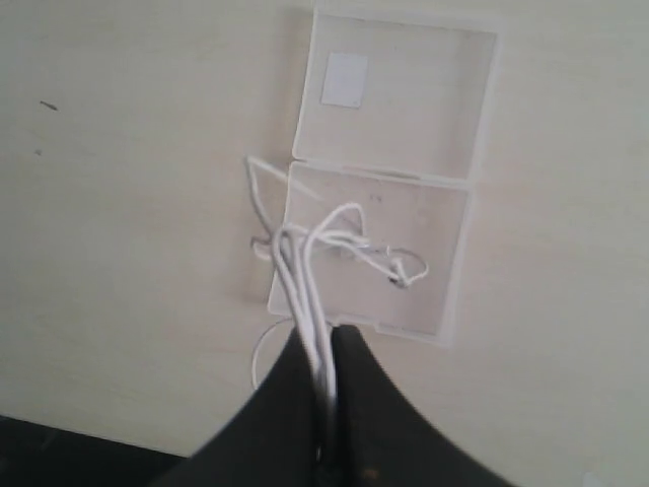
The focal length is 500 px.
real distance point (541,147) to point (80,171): 29.6 centimeters
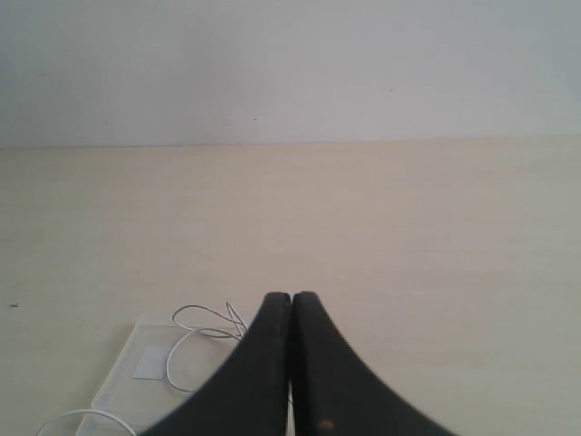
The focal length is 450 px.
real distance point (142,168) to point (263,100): 21.1 centimeters
